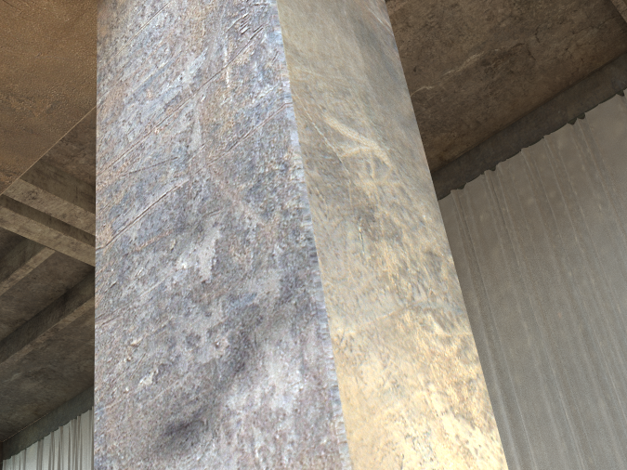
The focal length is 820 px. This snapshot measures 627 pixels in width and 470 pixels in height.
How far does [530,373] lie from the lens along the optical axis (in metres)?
10.6

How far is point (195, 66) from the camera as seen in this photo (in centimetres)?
219

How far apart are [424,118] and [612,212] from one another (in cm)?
309

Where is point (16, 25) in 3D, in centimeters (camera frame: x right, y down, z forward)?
(-125, -87, 350)

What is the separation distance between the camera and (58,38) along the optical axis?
11.7 feet

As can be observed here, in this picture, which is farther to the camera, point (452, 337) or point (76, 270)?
point (76, 270)

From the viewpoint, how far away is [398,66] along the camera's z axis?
2.55 metres

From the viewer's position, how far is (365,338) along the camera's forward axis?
160 cm

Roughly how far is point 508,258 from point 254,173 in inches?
399

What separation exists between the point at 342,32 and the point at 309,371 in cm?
115

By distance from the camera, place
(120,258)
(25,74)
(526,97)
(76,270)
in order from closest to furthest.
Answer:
(120,258)
(25,74)
(526,97)
(76,270)

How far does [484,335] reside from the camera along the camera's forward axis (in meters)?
11.3

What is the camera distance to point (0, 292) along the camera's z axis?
13487 mm

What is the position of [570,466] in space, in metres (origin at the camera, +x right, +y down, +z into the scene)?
(3.12, 2.80, 9.74)

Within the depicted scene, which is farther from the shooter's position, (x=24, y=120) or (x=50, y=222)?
(x=50, y=222)

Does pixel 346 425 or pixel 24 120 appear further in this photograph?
pixel 24 120

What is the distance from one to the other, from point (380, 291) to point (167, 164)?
27.2 inches

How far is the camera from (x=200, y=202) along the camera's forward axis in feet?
6.34

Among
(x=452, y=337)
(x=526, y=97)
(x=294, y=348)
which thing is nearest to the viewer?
(x=294, y=348)

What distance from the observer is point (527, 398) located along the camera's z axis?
10.5 metres

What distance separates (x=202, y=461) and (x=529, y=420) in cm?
942

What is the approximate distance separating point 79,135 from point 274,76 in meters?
10.3

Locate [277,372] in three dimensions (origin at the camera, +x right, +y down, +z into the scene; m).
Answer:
(-0.07, 0.26, 1.54)
